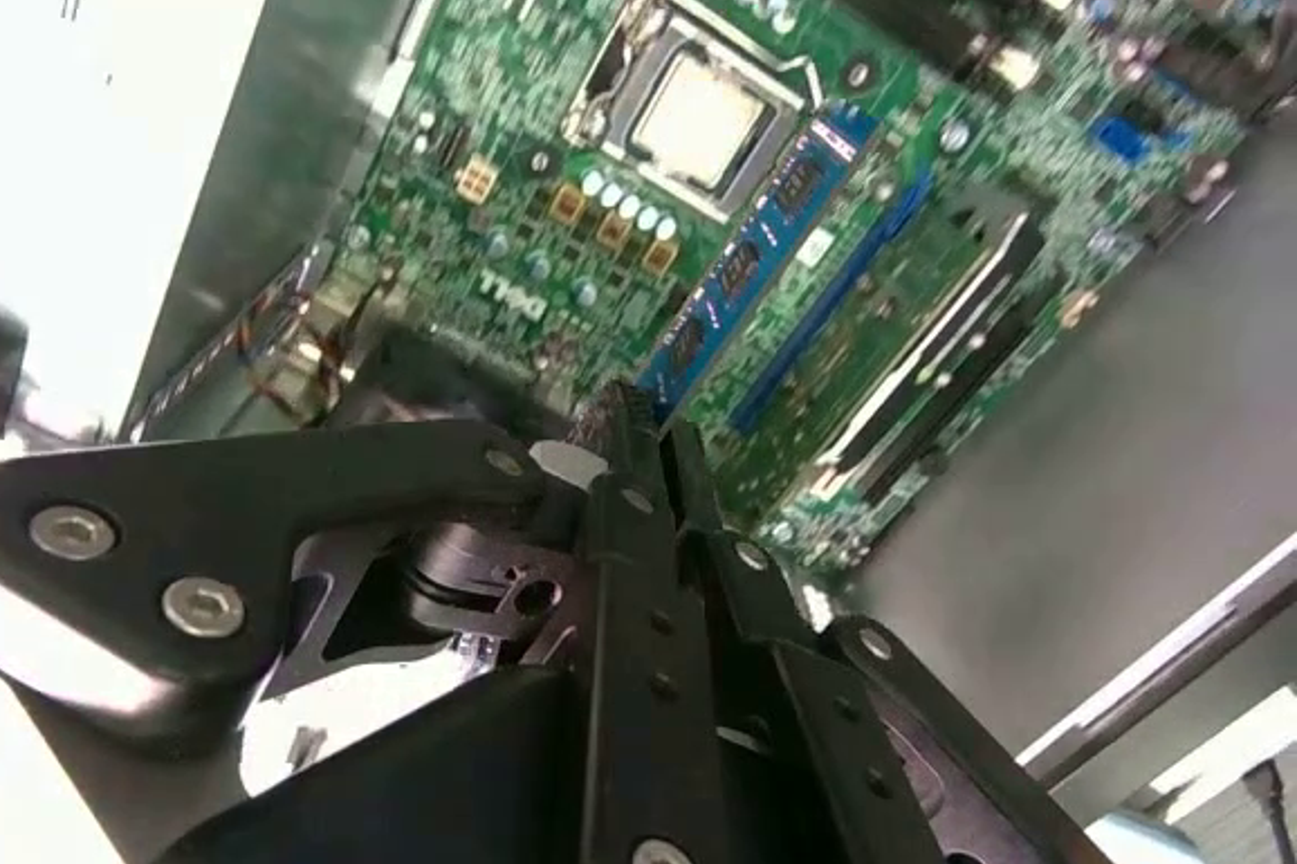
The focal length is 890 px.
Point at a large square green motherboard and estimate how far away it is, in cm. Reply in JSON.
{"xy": [811, 207], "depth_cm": 14.8}
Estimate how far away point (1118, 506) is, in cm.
27.0
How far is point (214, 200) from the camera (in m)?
0.183
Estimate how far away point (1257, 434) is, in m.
0.238
